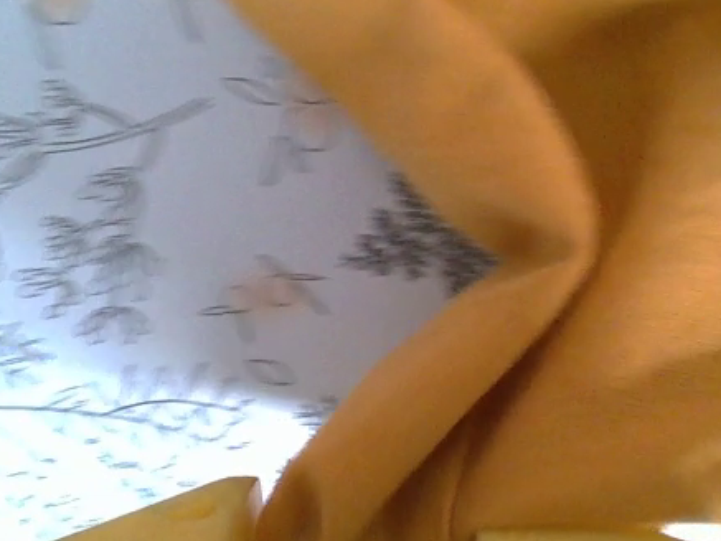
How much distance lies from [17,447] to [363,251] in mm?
92

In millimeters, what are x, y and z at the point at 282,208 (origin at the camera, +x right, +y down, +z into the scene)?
(-16, -12, 129)

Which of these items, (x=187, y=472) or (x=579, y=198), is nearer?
(x=579, y=198)

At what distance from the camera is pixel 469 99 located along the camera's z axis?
0.357 feet

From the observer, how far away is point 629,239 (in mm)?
108

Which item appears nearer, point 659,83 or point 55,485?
point 659,83

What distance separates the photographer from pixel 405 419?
0.092 m

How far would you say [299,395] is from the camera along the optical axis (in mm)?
135

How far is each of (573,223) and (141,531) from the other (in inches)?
3.14

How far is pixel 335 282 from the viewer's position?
0.130 metres

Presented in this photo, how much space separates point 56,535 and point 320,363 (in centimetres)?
7.6

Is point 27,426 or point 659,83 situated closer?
point 659,83

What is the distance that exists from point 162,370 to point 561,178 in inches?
3.52

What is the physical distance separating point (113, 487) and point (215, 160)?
0.077 m

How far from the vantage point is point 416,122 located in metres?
0.114

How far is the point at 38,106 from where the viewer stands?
130 millimetres

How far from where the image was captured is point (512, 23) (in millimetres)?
116

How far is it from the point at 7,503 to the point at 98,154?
8.5 cm

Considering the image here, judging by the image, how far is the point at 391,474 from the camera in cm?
9.0

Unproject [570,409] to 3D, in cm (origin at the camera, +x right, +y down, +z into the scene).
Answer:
(3.1, 2.1, 9.6)

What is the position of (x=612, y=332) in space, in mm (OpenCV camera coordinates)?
(39, 10, 101)
